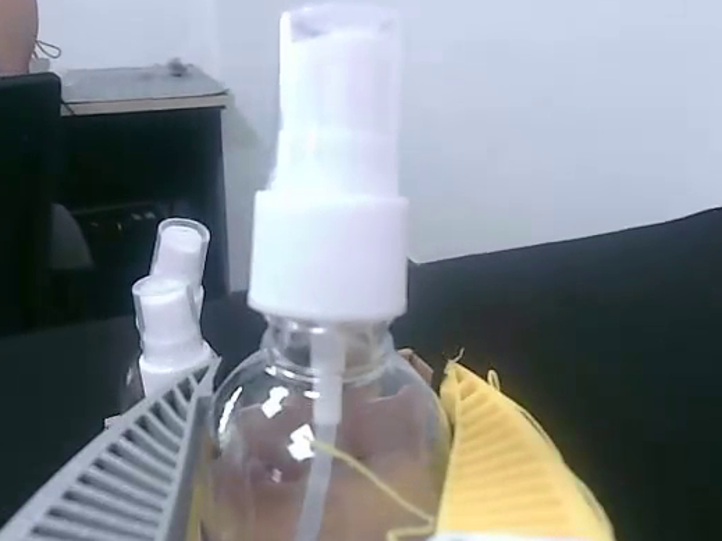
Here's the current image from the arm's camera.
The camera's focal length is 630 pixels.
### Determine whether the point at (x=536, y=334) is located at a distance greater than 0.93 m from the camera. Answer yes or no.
No

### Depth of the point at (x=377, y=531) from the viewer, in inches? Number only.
3.9

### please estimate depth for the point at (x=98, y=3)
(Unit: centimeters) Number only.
159.7

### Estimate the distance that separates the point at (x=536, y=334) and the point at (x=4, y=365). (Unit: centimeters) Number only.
35.8

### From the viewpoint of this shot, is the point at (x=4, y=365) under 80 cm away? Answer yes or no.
Yes

